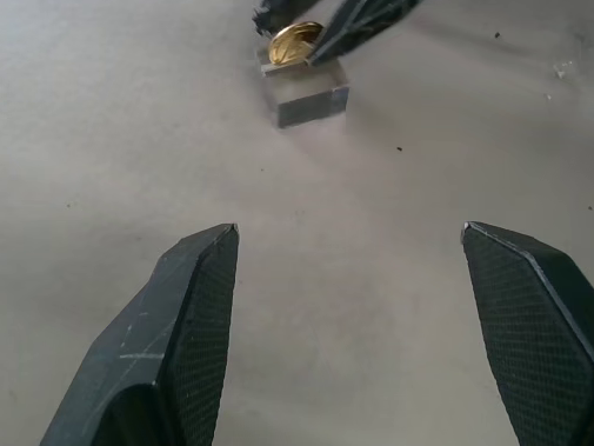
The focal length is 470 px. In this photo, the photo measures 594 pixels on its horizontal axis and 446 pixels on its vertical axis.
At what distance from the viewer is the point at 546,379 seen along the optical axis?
0.068 metres

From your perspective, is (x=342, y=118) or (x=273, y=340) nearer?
(x=273, y=340)

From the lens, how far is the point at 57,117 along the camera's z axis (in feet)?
0.541

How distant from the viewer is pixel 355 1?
0.533 ft

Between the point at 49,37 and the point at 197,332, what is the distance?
0.162m

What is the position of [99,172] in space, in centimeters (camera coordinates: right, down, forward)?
(-6.6, -1.7, 15.6)

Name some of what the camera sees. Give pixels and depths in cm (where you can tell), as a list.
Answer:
- small clear plastic block [305, 92]
- gold coin [291, 42]: 17.4 cm

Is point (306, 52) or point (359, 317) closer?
point (359, 317)

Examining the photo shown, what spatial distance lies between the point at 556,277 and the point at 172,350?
0.187 ft

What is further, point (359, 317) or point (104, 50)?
point (104, 50)

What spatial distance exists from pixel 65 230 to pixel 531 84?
0.174 m

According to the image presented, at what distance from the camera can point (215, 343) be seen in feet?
0.256

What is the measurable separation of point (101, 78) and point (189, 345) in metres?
0.140

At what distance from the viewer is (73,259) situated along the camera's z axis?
0.143 meters

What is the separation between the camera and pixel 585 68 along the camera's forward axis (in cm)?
17.9

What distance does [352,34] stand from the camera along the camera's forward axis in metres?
0.165

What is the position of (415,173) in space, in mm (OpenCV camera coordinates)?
(41, -17, 159)

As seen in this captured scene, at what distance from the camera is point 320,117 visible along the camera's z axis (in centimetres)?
16.9
